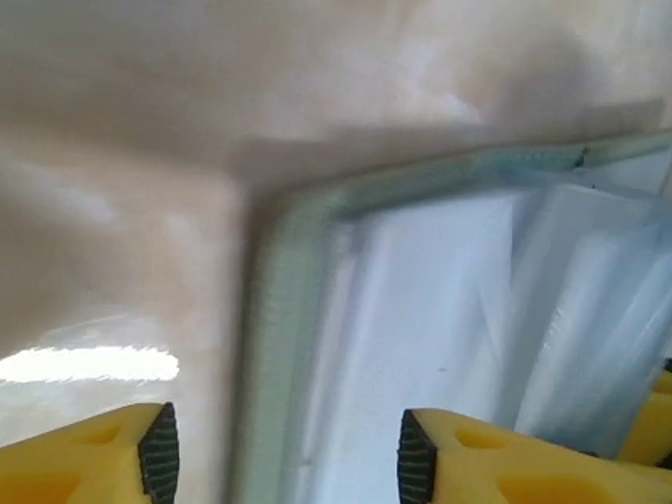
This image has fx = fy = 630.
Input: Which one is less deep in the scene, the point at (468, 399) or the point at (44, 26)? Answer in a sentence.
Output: I'd say the point at (44, 26).
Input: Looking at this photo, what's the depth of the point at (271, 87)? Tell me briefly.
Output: About 10.5 cm from the camera.
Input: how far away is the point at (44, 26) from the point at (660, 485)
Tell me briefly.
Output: Estimated: 9.1 cm.
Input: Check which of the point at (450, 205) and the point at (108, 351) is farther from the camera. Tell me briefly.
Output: Looks like the point at (450, 205).
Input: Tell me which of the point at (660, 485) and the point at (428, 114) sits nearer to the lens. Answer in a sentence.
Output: It's the point at (660, 485).
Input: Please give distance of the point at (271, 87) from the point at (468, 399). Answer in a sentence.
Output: That's roughly 9.9 cm.
